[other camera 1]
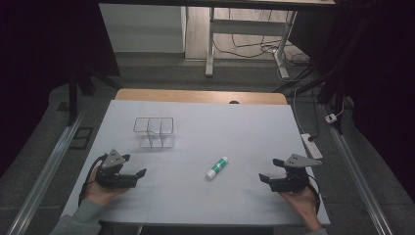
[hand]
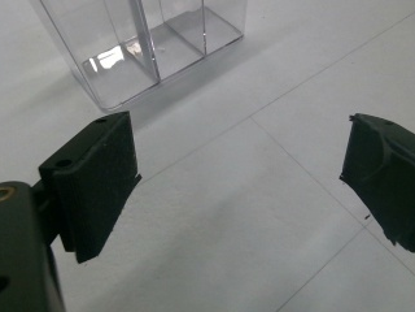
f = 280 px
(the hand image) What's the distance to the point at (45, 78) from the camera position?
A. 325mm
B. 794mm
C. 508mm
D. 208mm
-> D.
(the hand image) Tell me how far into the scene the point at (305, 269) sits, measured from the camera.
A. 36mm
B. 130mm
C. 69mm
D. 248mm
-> B.
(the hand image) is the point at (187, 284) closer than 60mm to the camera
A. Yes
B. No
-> B.
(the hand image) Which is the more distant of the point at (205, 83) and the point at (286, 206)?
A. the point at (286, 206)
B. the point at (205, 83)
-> B.
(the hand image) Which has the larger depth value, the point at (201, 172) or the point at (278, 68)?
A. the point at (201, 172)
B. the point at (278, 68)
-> B.
